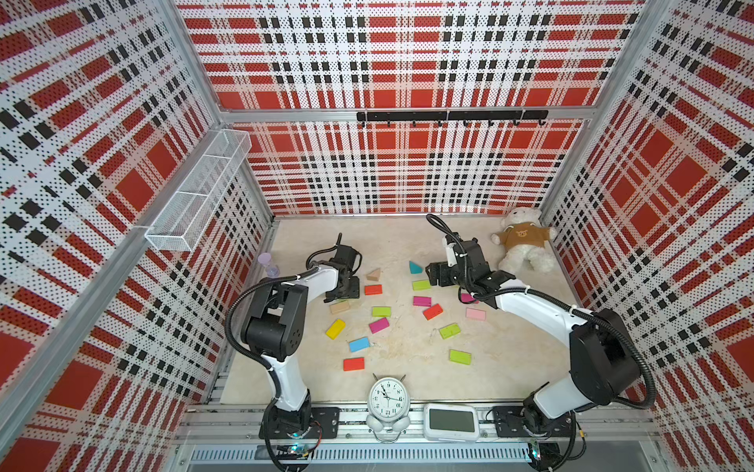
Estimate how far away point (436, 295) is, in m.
0.991
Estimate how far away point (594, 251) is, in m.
0.958
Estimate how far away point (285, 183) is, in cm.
115.2
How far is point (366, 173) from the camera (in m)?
1.132
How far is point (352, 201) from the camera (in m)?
1.247
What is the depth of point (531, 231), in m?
1.062
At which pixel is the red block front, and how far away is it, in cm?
(353, 364), 84.8 cm
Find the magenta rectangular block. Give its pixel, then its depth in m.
(376, 327), 0.919 m
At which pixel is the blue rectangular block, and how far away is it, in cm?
(362, 343), 88.4 cm
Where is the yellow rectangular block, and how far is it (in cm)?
(338, 326), 91.6 cm
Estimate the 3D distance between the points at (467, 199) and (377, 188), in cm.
39.4
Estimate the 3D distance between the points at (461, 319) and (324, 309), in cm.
44.9
